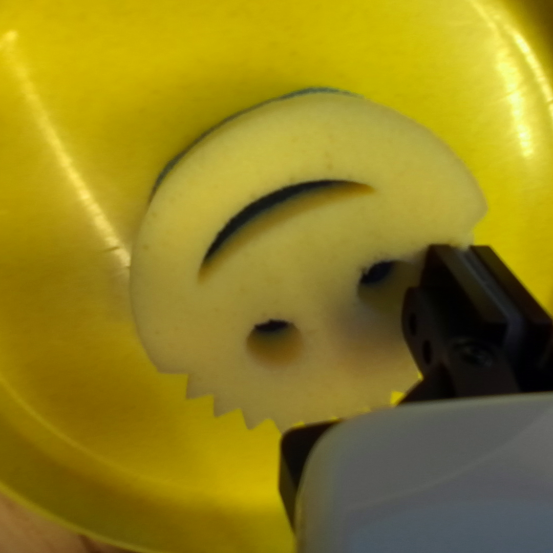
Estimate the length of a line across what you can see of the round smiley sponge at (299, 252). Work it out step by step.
Physical size ≈ 9.7 cm
Edges: (237, 408), (361, 97)
Apparent size = √((361 - 237)² + (408 - 97)²) = 335 px
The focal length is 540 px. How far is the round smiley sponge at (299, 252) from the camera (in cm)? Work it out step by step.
Depth = focal length · physical size / apparent size = 540 · 9.7 / 335 = 15.6 cm
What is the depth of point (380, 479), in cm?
6.9
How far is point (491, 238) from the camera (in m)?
0.193
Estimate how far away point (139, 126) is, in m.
0.168
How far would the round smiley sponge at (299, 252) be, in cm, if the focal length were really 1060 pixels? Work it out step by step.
Depth = focal length · physical size / apparent size = 1060 · 9.7 / 335 = 30.7 cm
